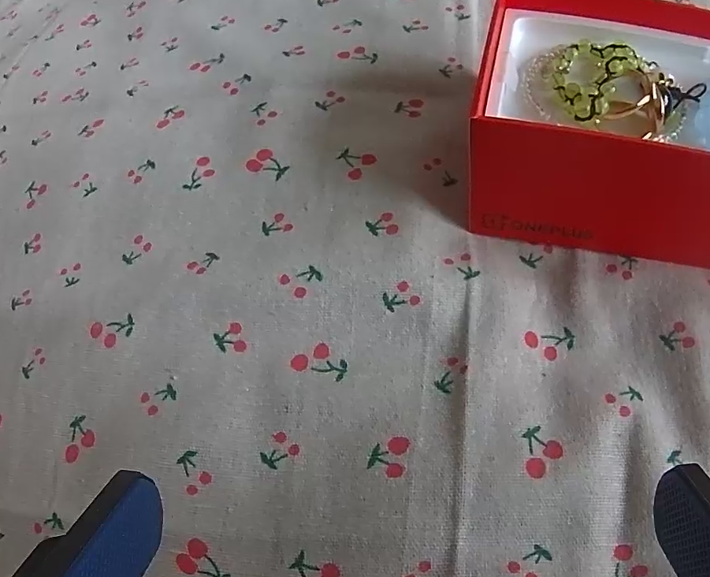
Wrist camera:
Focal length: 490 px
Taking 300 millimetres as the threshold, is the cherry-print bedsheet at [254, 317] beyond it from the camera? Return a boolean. false
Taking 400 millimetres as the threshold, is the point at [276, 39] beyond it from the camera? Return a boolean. false
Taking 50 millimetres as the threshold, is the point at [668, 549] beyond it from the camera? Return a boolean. true
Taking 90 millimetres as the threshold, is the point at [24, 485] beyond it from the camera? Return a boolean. true
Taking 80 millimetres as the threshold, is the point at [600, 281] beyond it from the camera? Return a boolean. true
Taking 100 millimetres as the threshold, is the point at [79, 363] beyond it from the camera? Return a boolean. true
